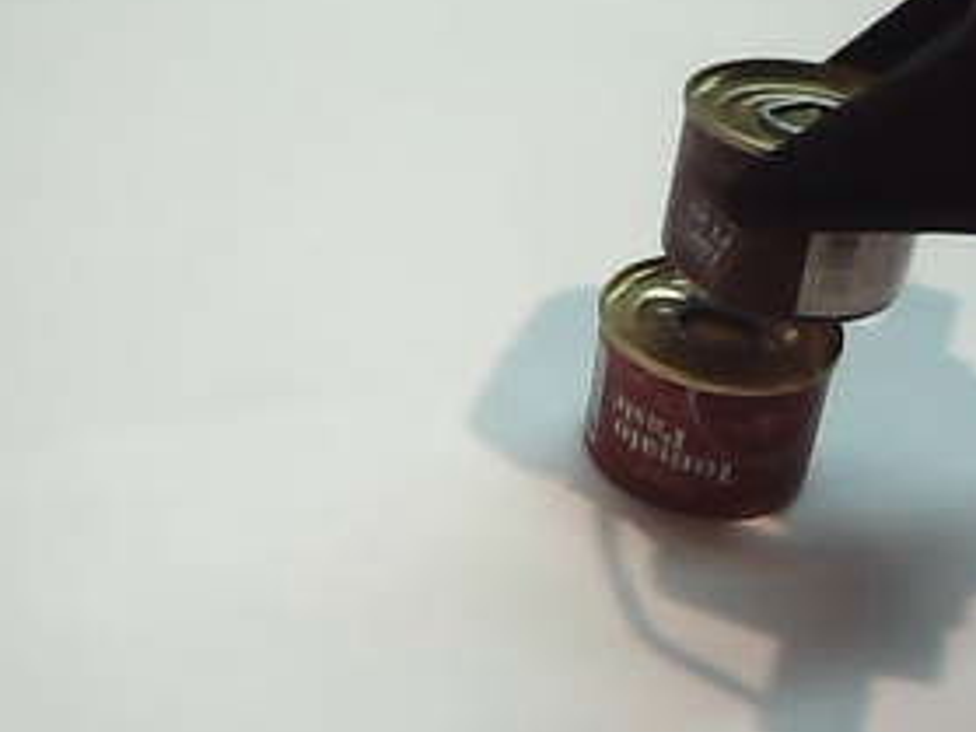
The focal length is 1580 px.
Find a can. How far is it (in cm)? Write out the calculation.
Location: (704, 394)
Opposite edges: (595, 364), (817, 427)
Apparent size = √((817 - 595)² + (427 - 364)²) = 231 px
Real size ≈ 5.1 cm
Depth = focal length × real size / apparent size = 1580 × 5.1 / 231 = 34.9 cm
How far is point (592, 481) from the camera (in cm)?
36.9
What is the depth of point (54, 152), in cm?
49.6
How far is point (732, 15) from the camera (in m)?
0.620
